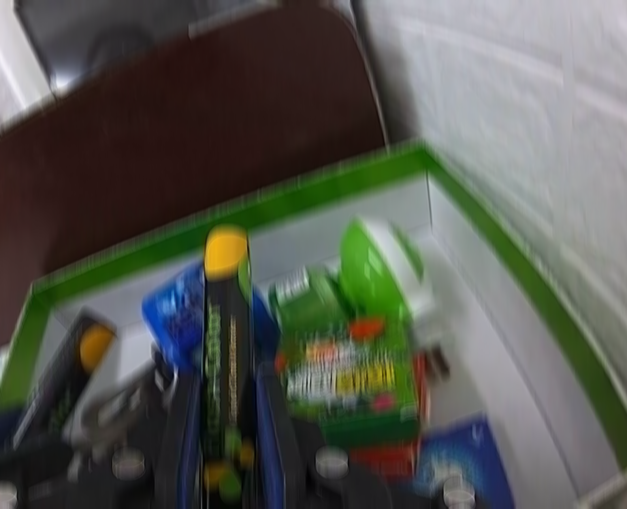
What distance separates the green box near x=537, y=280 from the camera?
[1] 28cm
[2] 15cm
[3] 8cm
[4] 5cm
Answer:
2
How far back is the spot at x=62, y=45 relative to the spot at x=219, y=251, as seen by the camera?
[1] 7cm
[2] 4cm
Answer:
1
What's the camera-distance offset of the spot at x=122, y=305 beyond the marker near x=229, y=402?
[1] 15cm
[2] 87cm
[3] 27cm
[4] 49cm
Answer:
1
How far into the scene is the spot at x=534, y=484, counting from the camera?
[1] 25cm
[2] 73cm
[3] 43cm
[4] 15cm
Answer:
4
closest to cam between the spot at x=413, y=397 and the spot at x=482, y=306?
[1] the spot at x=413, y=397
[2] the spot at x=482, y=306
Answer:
1
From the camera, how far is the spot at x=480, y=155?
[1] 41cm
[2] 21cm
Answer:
2
